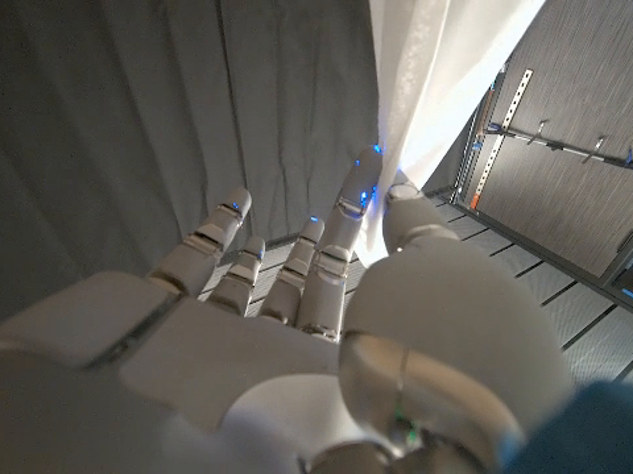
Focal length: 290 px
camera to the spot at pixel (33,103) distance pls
45.5cm.
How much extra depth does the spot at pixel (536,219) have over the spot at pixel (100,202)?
139.7cm.
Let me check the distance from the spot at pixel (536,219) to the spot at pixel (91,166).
233.6cm.
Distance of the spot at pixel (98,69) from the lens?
47.3cm.
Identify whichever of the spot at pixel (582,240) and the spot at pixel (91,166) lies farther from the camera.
The spot at pixel (582,240).
